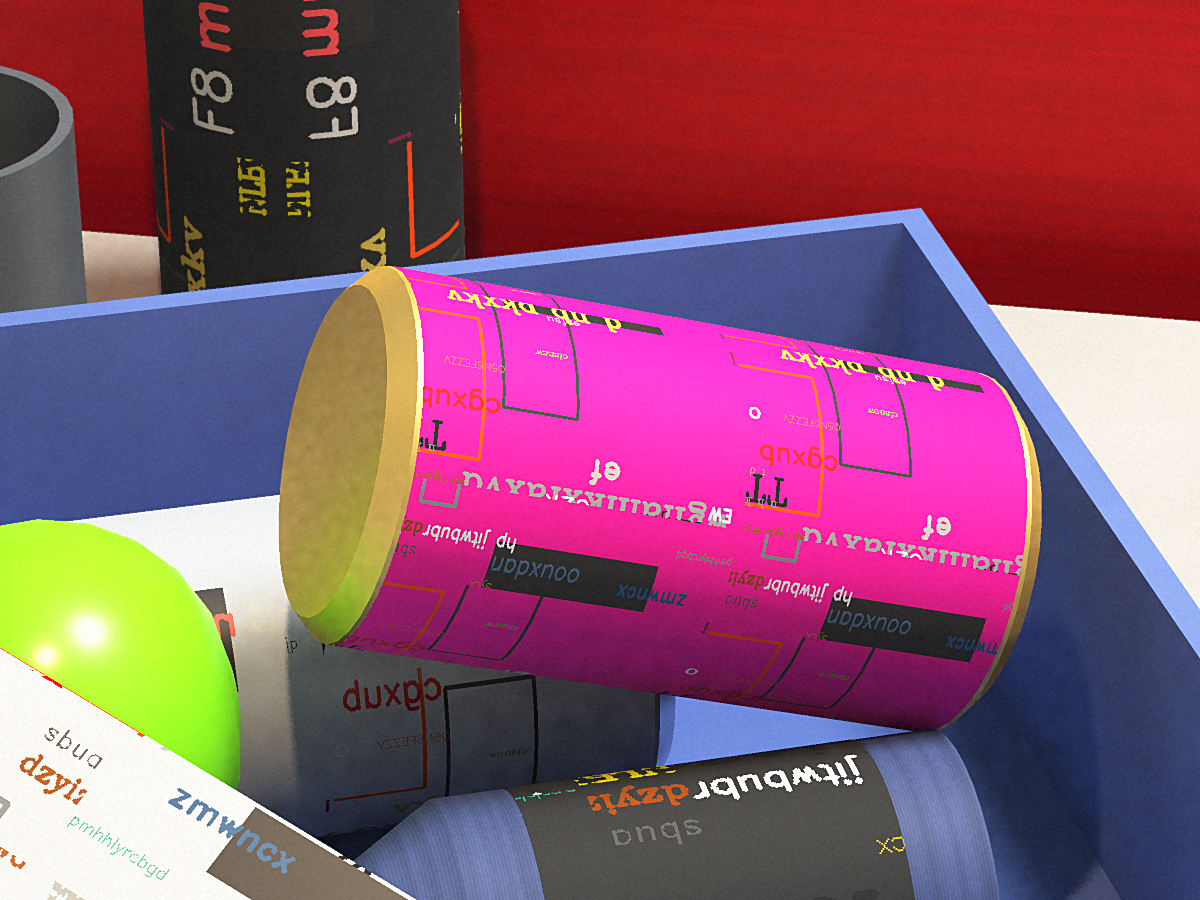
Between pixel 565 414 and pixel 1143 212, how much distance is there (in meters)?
0.36

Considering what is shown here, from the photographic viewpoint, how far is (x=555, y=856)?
27.60 inches

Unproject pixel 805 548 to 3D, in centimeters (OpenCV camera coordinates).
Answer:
(3.5, 1.7, 70.5)

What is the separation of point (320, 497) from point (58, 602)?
0.05 meters

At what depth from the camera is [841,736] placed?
83.2 centimetres

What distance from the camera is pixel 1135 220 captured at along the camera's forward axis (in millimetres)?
1017

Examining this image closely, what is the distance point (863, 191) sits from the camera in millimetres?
1027

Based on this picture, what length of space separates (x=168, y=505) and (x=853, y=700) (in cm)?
19.4

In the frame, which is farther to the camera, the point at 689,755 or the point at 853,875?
the point at 689,755

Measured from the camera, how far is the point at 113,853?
58.8cm

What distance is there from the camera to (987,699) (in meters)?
0.84

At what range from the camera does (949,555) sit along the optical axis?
0.71m

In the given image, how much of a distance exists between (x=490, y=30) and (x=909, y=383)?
322 mm

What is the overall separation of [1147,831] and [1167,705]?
0.03 metres

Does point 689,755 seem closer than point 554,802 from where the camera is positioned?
No

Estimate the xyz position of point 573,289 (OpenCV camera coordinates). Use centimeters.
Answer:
(-0.6, -3.3, 86.1)

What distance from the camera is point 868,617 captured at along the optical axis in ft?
2.34

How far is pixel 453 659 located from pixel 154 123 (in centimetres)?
27.2

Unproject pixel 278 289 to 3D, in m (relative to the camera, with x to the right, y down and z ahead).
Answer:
(-0.066, -0.033, 0.847)

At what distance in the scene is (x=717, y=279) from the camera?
0.87 m
